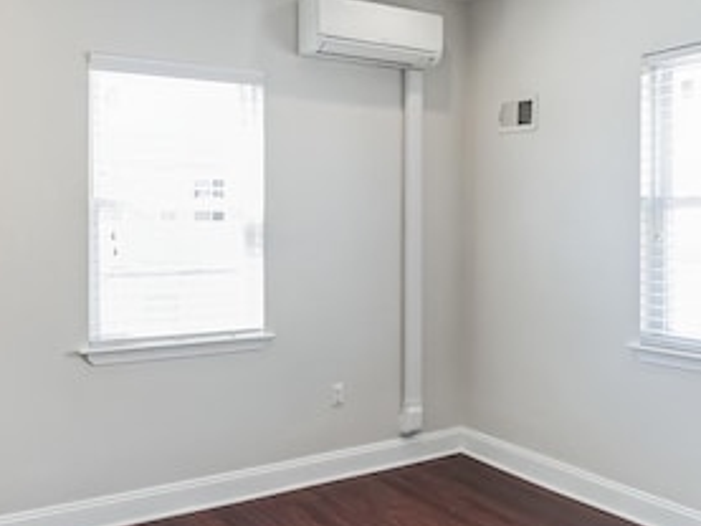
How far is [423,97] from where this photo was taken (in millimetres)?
4277

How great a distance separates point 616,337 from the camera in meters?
3.59

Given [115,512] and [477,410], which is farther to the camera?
[477,410]

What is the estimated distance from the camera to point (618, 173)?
3532 mm

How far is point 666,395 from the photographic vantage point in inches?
133

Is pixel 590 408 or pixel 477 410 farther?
pixel 477 410

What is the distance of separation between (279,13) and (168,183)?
1028 millimetres

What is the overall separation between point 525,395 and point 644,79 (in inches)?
67.9

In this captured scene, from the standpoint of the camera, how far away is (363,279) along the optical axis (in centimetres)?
416

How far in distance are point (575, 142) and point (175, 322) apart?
82.8 inches

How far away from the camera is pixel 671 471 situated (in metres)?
3.36

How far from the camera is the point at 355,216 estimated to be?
4.11 meters

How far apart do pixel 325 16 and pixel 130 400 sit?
201 centimetres

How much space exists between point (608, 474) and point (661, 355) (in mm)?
665

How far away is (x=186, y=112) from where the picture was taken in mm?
3579

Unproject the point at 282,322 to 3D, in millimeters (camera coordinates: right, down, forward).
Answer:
(-342, 290, 3909)

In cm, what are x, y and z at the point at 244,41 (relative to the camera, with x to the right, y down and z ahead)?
(-52, -108, 369)

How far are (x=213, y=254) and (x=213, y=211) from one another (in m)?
0.21

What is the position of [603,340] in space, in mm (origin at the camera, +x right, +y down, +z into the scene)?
(1191, 355, 3658)

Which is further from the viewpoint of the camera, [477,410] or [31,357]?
[477,410]

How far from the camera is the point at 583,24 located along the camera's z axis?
3668 mm
